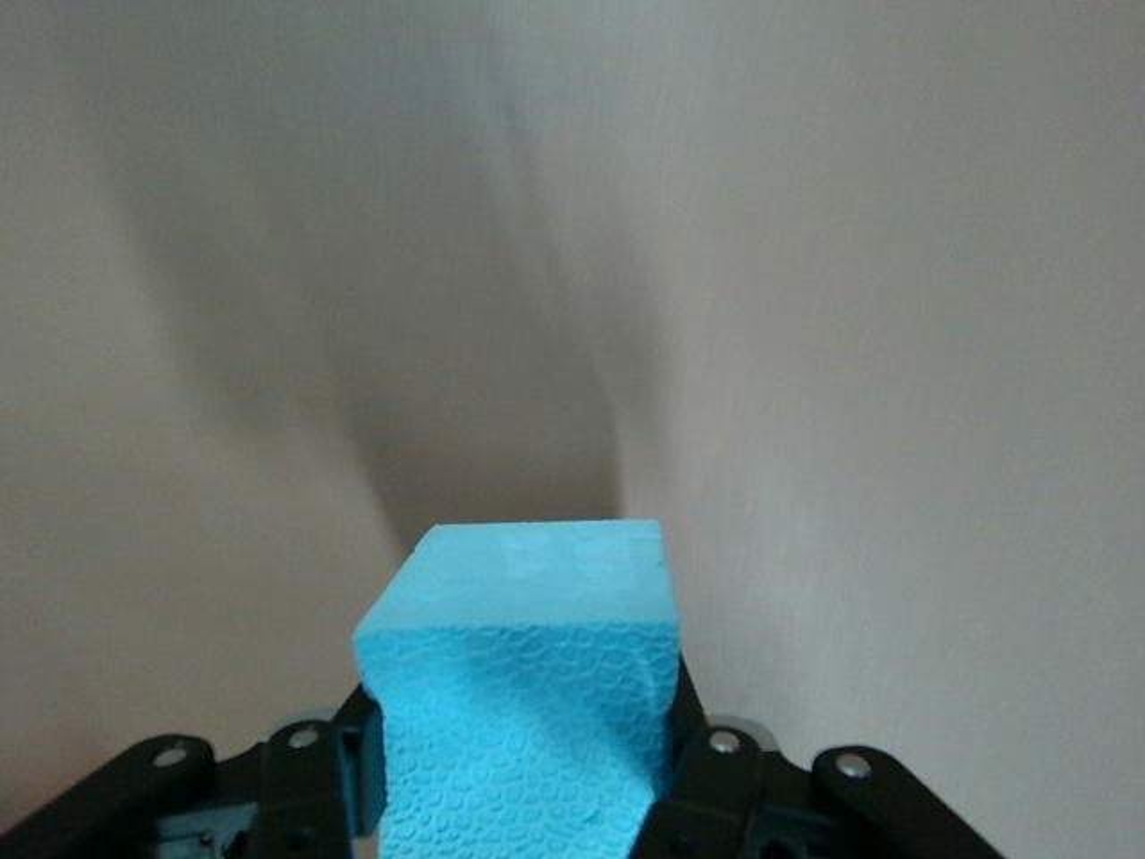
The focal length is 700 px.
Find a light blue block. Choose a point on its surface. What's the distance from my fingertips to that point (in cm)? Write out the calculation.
Where the fingertips would meet: at (534, 699), depth ≈ 16.4 cm
Light blue block: at (519, 648), depth ≈ 12.1 cm
Forward = object depth - fingertip depth = 12.1 - 16.4 = -4.3 cm
Right of the fingertips ≈ 0.0 cm
Down from the fingertips ≈ -2.5 cm
Straight-line distance = sqrt(forward^2 + right^2 + down^2) = sqrt((-4.3)^2 + 0.0^2 + (-2.5)^2) = 5.0 cm
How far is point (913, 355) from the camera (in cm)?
19.9
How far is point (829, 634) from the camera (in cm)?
21.9
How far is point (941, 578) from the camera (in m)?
0.214
